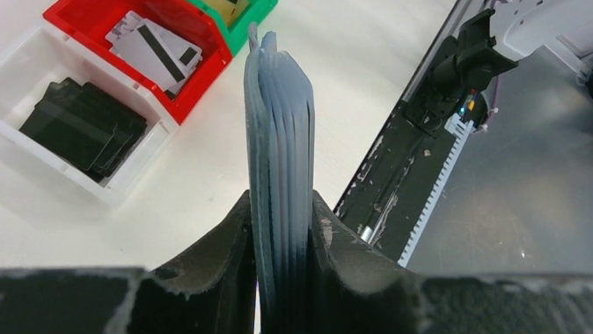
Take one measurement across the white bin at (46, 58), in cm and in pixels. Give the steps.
True size: about 11.9 cm
Edges: (36, 155), (101, 59)
Apparent size = sqrt((101 - 36)^2 + (155 - 59)^2) = 116 px
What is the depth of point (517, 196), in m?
0.630
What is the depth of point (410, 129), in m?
0.600
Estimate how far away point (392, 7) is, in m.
0.660
